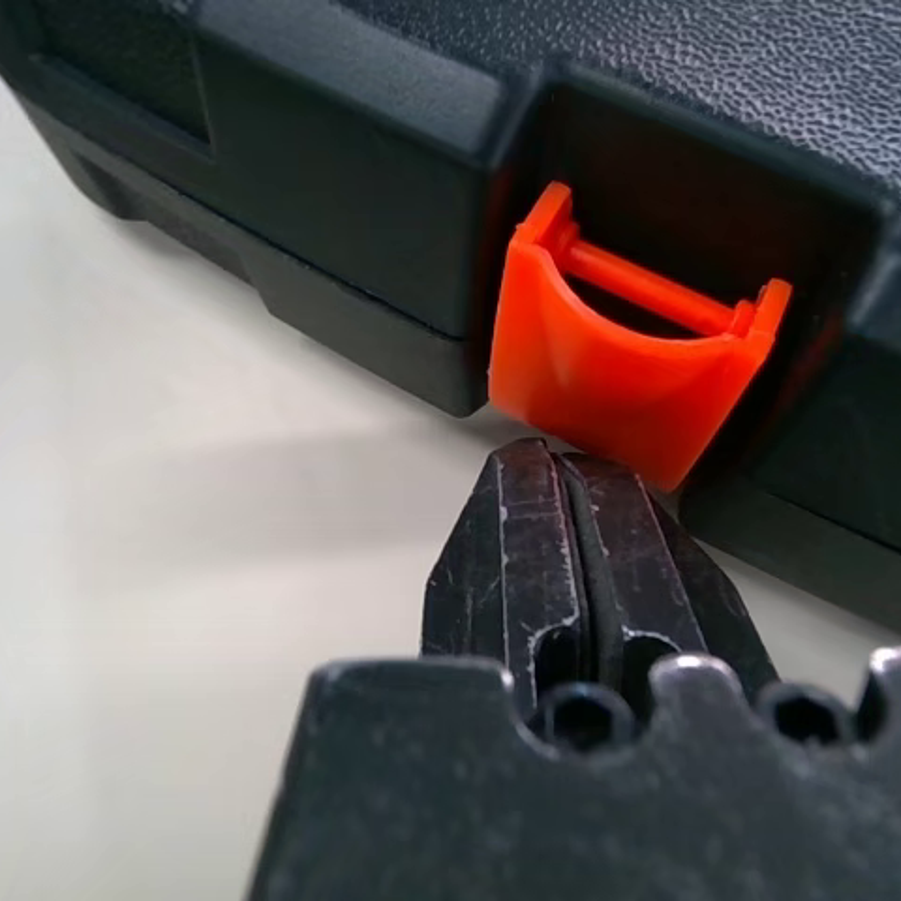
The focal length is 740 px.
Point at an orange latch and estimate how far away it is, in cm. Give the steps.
Location: (631, 366)
Edge pixels: (499, 287), (743, 394)
Apparent size = √((743 - 499)² + (394 - 287)²) = 266 px
Actual size ≈ 2.6 cm
Depth = focal length × actual size / apparent size = 740 × 2.6 / 266 = 7.2 cm
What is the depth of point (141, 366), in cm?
12.2
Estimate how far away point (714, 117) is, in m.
0.07
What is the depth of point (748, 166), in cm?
6.6
